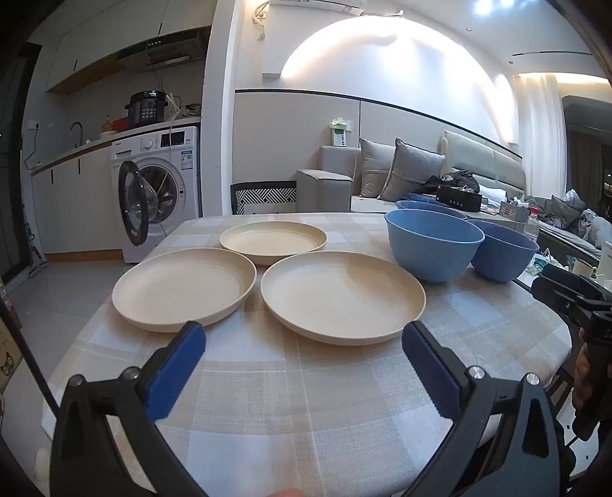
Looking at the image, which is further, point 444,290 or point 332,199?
point 332,199

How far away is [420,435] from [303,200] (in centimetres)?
151.6

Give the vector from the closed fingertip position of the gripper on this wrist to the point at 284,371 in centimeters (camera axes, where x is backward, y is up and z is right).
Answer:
(-5.0, -6.5, -1.6)

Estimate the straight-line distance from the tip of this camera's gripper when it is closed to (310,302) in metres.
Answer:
0.14

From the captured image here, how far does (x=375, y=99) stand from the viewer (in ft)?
5.55

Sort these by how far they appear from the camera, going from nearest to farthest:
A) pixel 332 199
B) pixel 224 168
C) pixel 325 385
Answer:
1. pixel 325 385
2. pixel 332 199
3. pixel 224 168

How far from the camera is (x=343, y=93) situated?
5.387 feet

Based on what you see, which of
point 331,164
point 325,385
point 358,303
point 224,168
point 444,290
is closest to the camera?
point 325,385

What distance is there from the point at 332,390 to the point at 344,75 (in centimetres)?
220.8

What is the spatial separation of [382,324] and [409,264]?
11.8 cm

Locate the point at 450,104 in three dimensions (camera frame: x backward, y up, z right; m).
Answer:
(-1.779, 1.610, 1.580)

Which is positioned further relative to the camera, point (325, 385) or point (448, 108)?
point (448, 108)

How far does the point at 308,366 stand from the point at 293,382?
23 millimetres

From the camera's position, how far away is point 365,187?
1665 millimetres

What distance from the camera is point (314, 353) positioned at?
20.3 cm

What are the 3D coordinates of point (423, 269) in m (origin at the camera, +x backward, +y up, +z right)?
(-0.293, -0.021, 0.164)

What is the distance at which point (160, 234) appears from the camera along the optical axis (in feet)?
4.10

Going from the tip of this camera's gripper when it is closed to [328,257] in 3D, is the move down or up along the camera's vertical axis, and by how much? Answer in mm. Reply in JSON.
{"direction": "up", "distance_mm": 29}

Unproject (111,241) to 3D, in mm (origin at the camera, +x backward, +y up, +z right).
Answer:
(-1299, 90, -1426)

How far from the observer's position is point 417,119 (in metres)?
1.78

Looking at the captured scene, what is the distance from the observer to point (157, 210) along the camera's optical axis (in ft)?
3.63

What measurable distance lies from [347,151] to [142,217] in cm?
149.7

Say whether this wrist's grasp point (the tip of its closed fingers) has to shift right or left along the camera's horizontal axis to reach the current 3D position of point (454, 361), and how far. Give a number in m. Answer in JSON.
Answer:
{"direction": "right", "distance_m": 0.055}

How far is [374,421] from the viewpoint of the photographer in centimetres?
13.3

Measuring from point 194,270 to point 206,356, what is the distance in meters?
0.18

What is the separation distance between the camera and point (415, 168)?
4.602 ft

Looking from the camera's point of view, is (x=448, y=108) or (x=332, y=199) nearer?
(x=332, y=199)
